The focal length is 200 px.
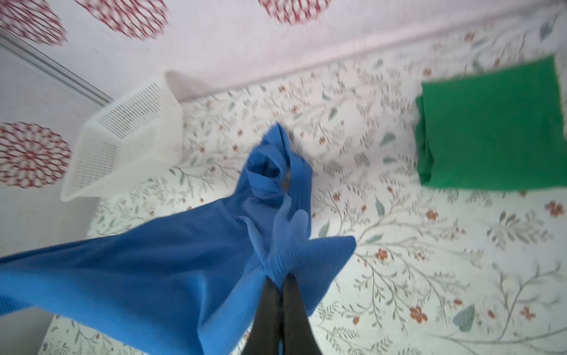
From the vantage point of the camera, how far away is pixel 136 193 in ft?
1.893

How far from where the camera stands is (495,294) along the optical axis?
0.793 ft

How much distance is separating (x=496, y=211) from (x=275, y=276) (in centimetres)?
34.4

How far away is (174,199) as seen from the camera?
509 millimetres

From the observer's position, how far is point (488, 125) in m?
0.272

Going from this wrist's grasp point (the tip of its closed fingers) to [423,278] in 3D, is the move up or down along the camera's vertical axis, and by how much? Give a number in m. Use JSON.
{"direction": "down", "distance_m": 0.086}

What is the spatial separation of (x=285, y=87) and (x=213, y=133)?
0.225 m

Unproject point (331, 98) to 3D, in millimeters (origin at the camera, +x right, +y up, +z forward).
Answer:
(109, 152, 433)

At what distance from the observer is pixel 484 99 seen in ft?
0.934

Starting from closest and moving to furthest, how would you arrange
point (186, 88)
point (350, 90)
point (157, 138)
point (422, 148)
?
point (422, 148)
point (350, 90)
point (157, 138)
point (186, 88)

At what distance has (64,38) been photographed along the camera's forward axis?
518mm

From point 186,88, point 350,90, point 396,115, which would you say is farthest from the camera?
point 186,88

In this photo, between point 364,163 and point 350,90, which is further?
point 350,90

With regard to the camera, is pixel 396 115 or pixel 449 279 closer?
pixel 449 279

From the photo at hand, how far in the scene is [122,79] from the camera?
628 millimetres

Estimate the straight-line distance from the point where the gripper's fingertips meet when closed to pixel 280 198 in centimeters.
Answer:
26.4

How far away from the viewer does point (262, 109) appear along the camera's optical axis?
1.645 ft

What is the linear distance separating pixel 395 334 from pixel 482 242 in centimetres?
16.3

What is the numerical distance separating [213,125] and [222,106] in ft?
0.190

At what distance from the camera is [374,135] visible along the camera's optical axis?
36.8 cm

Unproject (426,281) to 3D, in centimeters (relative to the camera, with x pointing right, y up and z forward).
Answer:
(19.8, -13.9, 27.0)

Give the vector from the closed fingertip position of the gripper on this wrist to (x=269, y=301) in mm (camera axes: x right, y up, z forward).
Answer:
(-4, 6, -20)

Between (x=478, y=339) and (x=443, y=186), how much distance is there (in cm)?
17.4

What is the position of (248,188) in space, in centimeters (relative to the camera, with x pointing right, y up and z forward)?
(-6.7, -3.0, 40.4)

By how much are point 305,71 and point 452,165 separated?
36.0 centimetres

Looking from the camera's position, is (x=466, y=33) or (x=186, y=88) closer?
(x=466, y=33)

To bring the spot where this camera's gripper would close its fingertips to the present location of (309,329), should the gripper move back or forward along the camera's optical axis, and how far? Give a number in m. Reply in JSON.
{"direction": "back", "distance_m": 0.031}
